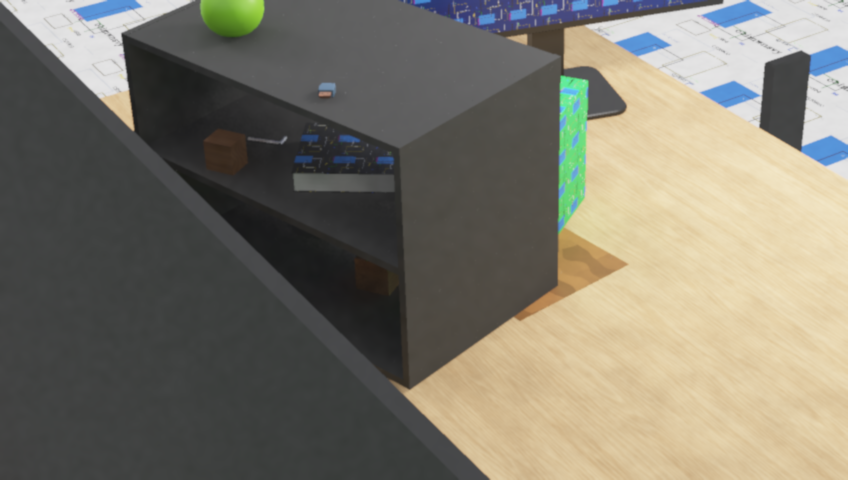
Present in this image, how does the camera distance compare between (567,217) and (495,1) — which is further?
(495,1)

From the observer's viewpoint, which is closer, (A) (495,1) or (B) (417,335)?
(B) (417,335)

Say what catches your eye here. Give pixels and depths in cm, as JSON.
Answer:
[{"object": "block", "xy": [225, 152], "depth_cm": 222.1}]

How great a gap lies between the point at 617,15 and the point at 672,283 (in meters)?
0.582

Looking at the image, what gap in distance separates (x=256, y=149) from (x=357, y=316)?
26.6cm

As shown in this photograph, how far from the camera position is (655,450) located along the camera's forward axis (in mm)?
2013

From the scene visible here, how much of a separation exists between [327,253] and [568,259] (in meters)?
0.336

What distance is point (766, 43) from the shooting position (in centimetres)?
484.8

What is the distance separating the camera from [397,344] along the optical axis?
7.185ft

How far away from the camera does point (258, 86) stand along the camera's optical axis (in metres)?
2.082

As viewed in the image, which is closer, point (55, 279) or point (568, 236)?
point (55, 279)

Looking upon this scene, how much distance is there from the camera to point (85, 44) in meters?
4.976

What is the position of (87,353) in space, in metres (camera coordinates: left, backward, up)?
(0.431, -2.179, -0.145)

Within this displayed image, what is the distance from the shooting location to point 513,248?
2195 mm

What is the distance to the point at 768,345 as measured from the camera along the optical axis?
2183 mm

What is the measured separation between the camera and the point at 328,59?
2.139 m

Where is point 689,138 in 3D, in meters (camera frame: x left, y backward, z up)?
(-0.413, -2.648, 0.158)

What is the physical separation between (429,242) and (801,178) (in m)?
0.745
